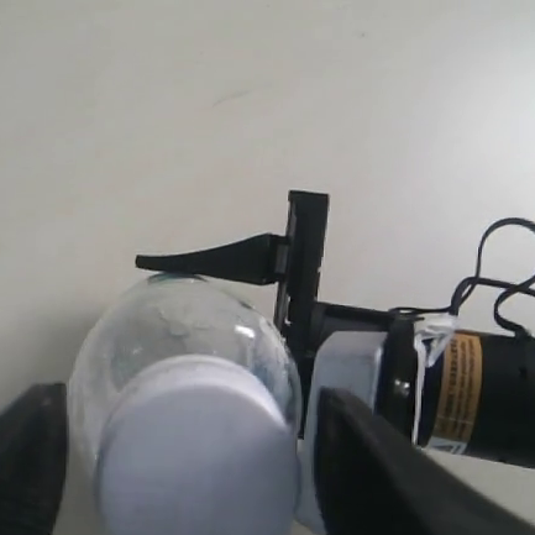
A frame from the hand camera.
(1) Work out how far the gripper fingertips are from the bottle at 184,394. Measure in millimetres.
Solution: 18 mm
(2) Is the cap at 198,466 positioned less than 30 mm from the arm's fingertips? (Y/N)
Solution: Y
